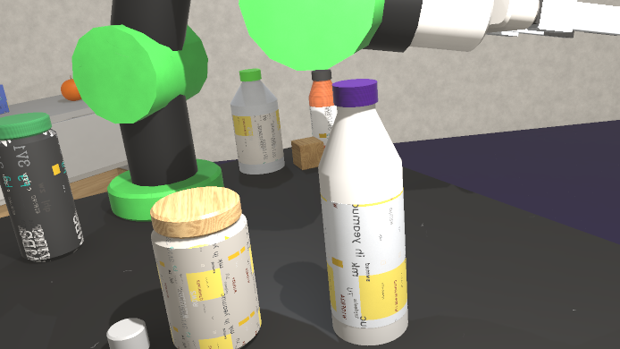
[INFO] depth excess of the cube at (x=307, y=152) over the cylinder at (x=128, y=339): 38.2 centimetres
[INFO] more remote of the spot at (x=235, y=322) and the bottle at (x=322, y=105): the bottle at (x=322, y=105)
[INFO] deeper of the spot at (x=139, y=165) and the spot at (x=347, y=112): the spot at (x=139, y=165)
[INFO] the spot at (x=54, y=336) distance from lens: 45.1 centimetres
